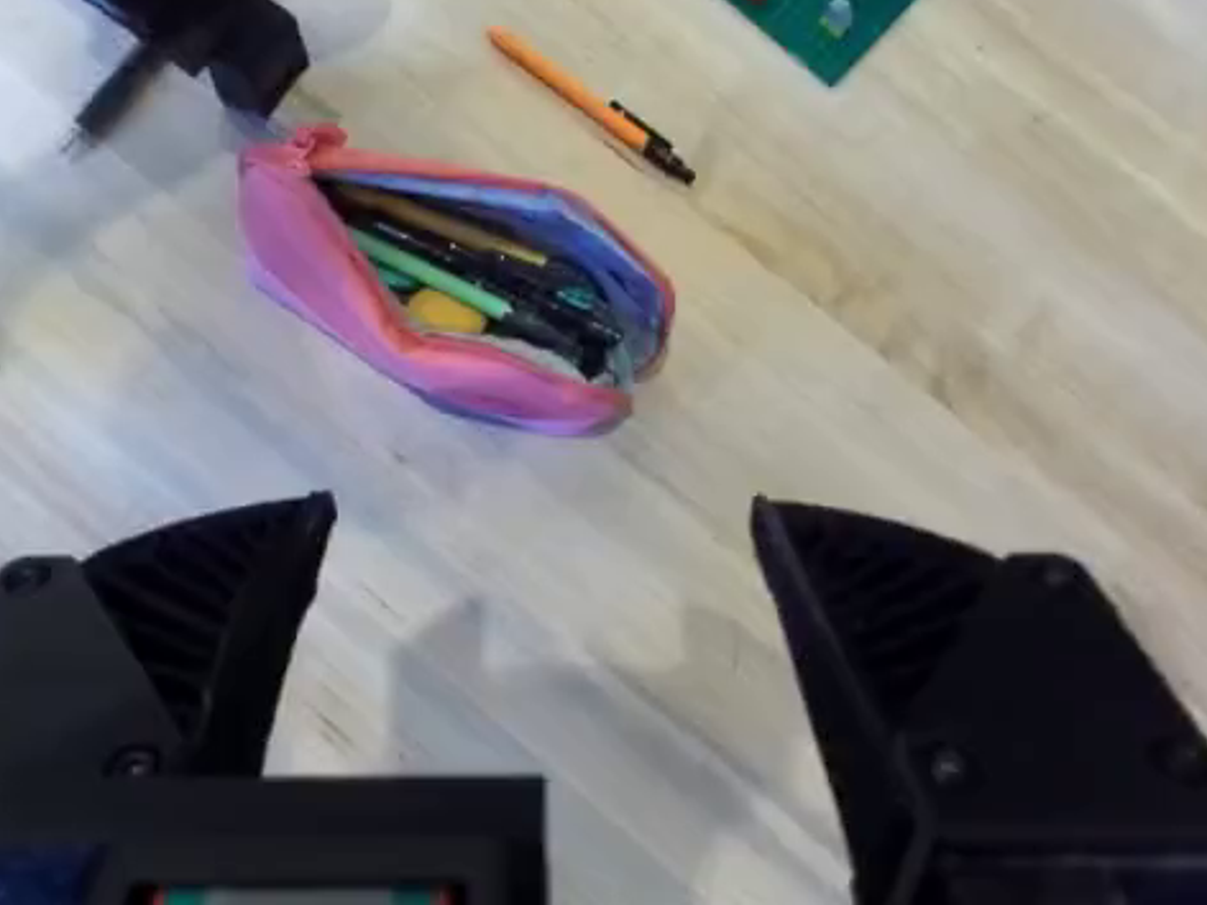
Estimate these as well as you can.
What would the pink bag at (484, 379) measure tip to tip?
(a) 0.115m (b) 0.218m (c) 0.411m
(b)
Tell me the width of the pink bag at (484, 379) in the real world.
(a) 0.024m (b) 0.012m (c) 0.104m (d) 0.051m
(c)
What depth does the camera see the board at (824, 21) at?
(a) 0.181m (b) 0.314m (c) 0.545m
(c)
